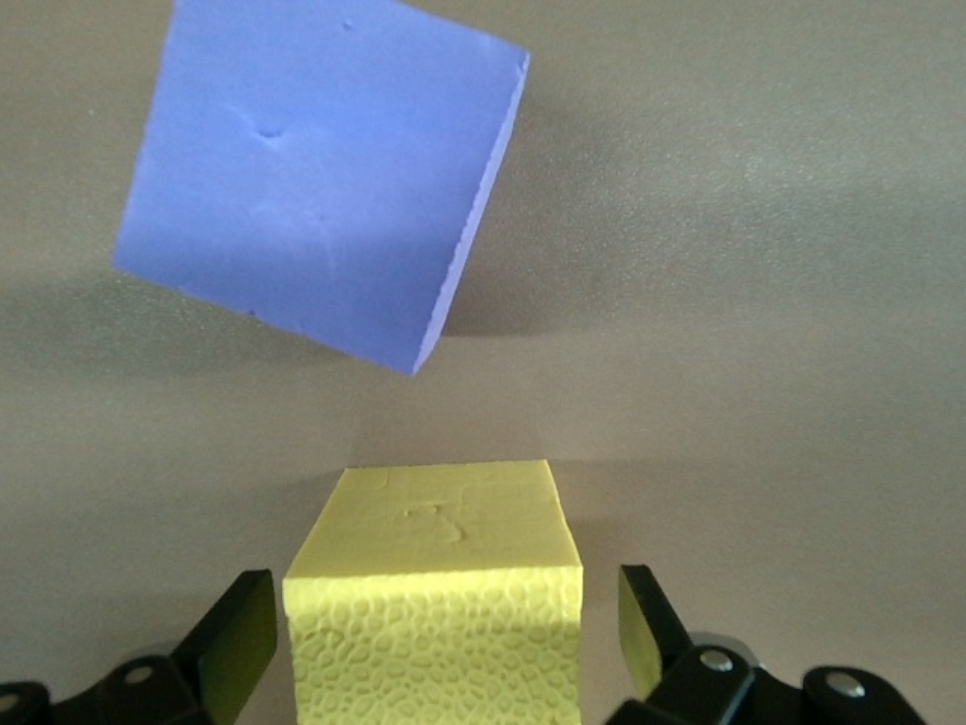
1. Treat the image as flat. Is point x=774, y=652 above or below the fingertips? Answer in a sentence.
Point x=774, y=652 appears below the fingertips in the image.
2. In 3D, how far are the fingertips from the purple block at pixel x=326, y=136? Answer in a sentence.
Distance from the claw tips to the purple block at pixel x=326, y=136 is estimated at 12 cm.
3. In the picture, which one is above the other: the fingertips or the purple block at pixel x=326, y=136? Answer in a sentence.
In the picture, the purple block at pixel x=326, y=136 is above the fingertips.
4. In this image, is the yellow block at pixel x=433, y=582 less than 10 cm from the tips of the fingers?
yes
